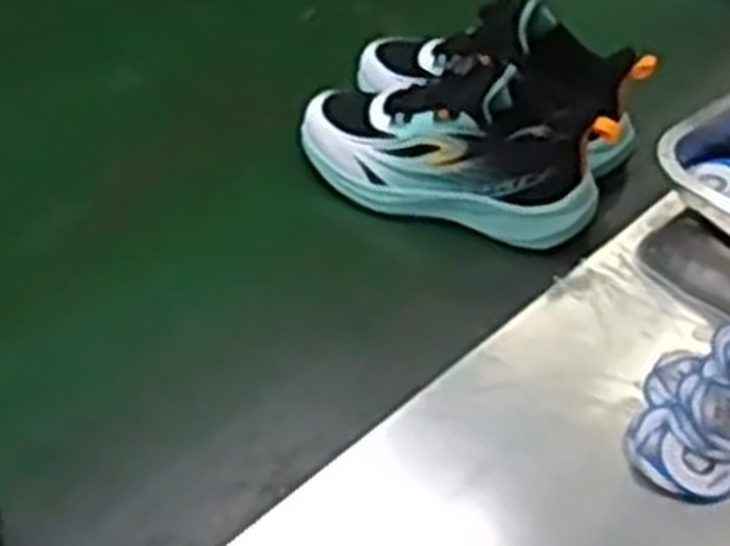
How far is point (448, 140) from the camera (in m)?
0.816
